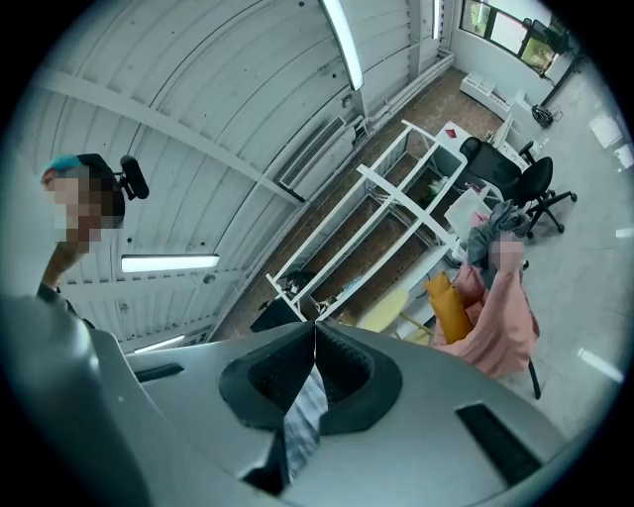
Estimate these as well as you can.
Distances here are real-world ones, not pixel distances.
The spot at <315, 209> lies at a distance from the spot at <355, 169> of about 1.02 m.
The spot at <366, 221> has a depth from the camera of 2.35 m.
Between the spot at <355, 169> and the spot at <401, 138>, the one closer to the camera is the spot at <401, 138>.
